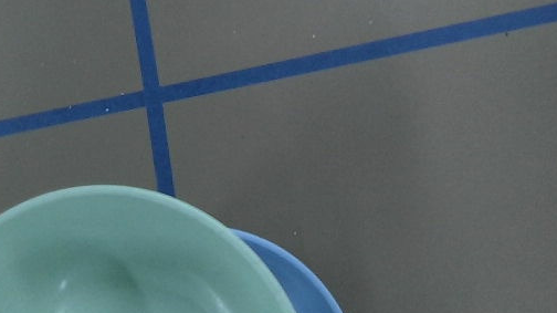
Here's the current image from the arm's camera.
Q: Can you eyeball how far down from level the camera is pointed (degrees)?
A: 82
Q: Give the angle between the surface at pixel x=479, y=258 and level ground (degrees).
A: 0
